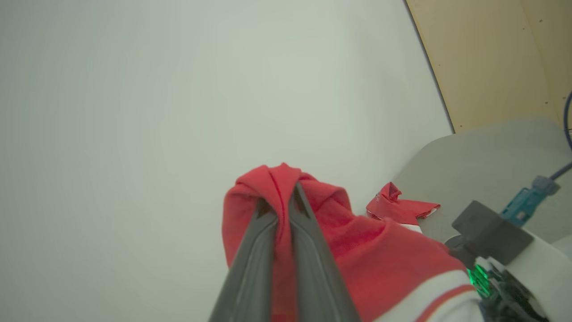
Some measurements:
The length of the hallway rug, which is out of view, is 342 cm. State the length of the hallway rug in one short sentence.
The hallway rug is 342 cm long.

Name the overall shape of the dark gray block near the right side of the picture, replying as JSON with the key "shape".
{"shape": "rectangular"}

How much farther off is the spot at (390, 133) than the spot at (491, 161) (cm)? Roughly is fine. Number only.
37

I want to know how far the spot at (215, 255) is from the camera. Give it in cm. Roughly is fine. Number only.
52

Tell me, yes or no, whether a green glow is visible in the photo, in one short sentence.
Yes, a green glow is visible.

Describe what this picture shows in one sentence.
A gripper's gray fingers are at a bunched red cloth with white trim, in front of a plain pale surface, with some dark devices and a cable at the right.

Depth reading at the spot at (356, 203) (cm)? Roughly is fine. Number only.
82

